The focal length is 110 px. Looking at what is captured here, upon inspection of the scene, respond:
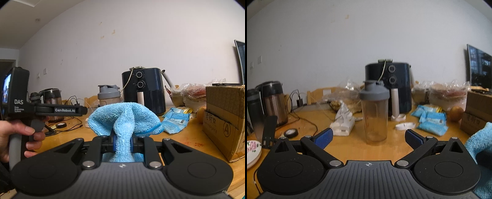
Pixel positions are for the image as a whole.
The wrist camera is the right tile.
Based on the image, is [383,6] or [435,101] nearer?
[435,101]

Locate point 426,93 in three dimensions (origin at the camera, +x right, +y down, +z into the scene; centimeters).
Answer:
(39.3, -6.6, 70.1)

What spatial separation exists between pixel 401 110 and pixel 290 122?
702 millimetres

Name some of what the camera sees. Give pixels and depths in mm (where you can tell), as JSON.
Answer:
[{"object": "black air fryer", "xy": [389, 85]}, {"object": "tape roll", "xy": [291, 133], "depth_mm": 431}, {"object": "clear shaker bottle", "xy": [375, 116]}, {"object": "wooden table", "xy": [354, 147], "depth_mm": 372}]

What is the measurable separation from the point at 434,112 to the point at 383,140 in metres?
0.32

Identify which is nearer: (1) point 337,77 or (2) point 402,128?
(2) point 402,128

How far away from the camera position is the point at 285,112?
58.8 centimetres

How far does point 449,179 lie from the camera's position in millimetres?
39

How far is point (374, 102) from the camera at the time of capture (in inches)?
13.09

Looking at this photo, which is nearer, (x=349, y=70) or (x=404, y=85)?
(x=404, y=85)

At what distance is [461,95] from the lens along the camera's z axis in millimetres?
436

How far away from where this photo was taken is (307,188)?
38 millimetres

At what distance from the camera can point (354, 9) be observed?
843mm

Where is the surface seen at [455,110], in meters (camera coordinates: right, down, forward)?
(0.432, 0.033, 0.443)

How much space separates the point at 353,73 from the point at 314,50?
463 mm

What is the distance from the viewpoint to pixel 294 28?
0.84 meters

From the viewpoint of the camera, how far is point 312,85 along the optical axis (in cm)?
100.0

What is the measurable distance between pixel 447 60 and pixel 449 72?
0.14 meters
